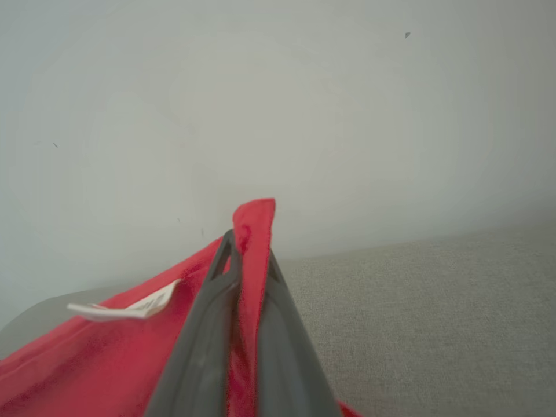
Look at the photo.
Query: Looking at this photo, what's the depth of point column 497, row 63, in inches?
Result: Roughly 12.2 inches.
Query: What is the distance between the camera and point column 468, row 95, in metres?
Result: 0.325 metres, roughly.
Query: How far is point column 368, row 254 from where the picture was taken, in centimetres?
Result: The depth is 30.4 centimetres.
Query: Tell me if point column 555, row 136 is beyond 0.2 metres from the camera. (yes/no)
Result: Yes.
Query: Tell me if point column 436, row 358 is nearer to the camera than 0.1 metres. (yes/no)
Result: No.
